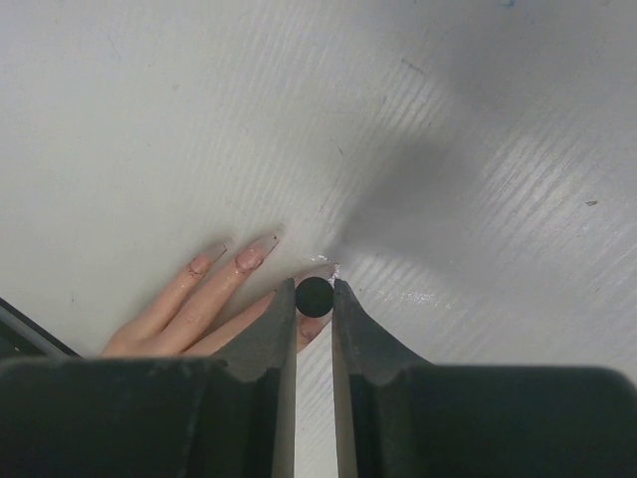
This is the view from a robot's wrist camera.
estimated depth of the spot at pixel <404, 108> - 15.3 cm
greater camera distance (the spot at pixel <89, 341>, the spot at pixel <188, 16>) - the spot at pixel <89, 341>
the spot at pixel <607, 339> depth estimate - 16.0 cm
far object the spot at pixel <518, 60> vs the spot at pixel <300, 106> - the spot at pixel <300, 106>
